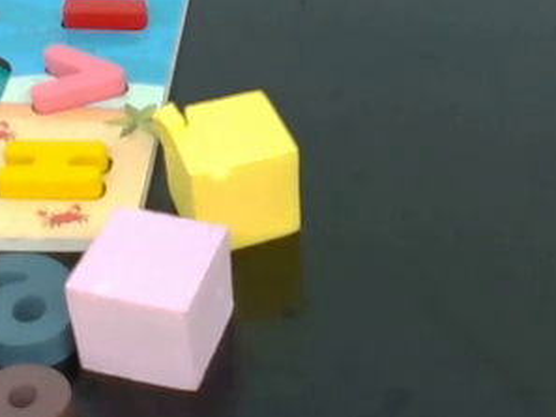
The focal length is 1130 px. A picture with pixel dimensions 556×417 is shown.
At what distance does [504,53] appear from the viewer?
1.114 feet

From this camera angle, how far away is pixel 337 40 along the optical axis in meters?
0.34

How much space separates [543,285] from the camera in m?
0.27

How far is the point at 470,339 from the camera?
0.26 meters

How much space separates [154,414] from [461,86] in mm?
142

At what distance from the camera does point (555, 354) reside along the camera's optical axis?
254 mm

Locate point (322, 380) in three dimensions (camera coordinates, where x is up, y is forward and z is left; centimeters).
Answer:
(-3.8, 24.6, -1.0)

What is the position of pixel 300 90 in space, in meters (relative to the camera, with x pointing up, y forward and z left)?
(0.034, 0.322, -0.006)

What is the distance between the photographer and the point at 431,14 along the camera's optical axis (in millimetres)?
354

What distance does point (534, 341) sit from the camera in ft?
0.84

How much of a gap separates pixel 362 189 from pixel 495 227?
0.04 metres

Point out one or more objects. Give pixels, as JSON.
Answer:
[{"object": "pale pink cube", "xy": [150, 296]}]

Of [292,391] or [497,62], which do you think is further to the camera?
[497,62]

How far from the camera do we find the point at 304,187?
0.29 metres

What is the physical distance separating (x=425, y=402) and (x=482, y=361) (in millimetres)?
18

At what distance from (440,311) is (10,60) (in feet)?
0.50

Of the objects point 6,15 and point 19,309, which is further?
point 6,15
